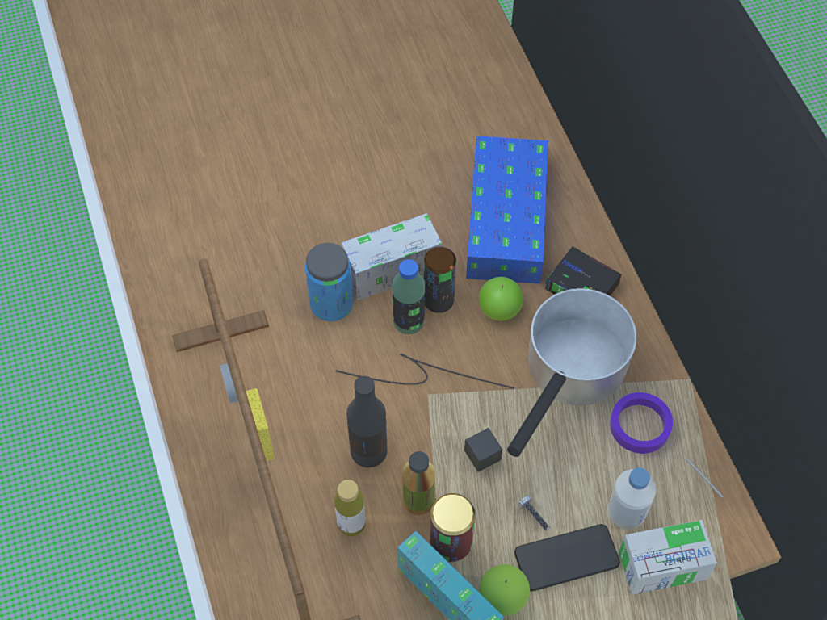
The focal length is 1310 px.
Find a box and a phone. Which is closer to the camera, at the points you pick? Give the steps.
Box: at (508, 210), depth ≈ 226.4 cm
Phone: at (567, 557), depth ≈ 201.1 cm
Comparison: 201.1 < 226.4
Answer: phone
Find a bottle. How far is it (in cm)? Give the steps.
Pixel: (409, 299)
Opposite edges: (392, 297), (424, 297)
Apparent size = 424 - 392 = 32 px
Physical size ≈ 5.1 cm
Distance = focal length × physical size / apparent size = 1310 × 5.1 / 32 = 208.8 cm
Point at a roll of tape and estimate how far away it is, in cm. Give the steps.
Pixel: (647, 402)
Opposite edges: (612, 413), (670, 432)
Apparent size = √((670 - 612)² + (432 - 413)²) = 61 px
Physical size ≈ 9.6 cm
Distance = focal length × physical size / apparent size = 1310 × 9.6 / 61 = 206.2 cm
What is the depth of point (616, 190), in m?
2.922
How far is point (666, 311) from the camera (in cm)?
283.4
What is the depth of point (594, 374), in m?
2.177
